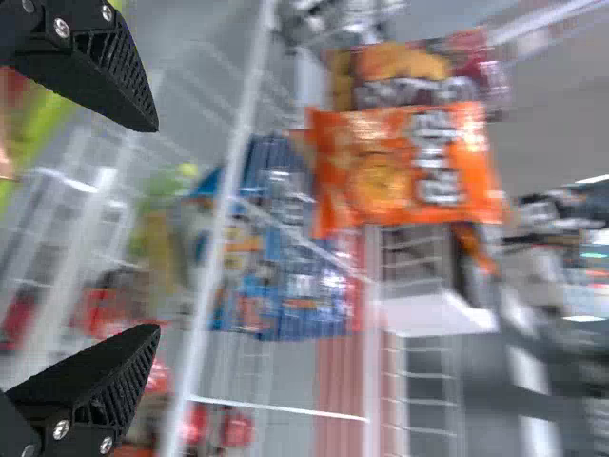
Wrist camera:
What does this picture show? It shows a motion-blurred view of brightly coloured packages on white wire racks, with a black two-fingered gripper at the left.
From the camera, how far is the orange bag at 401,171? Approximately 42.8cm.
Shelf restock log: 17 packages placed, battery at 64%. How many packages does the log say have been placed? 17 packages
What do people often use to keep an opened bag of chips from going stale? A bag clip
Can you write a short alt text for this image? Blurry view of a black gripper near colourful packages on white wire racks.
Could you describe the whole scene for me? A blurry view looks over white wire racks holding colourful snack-style packages, including a bright orange one and a blue one. Two black gripper fingers reach in from the left edge. The background on the right is grey and too blurred to make out clearly.
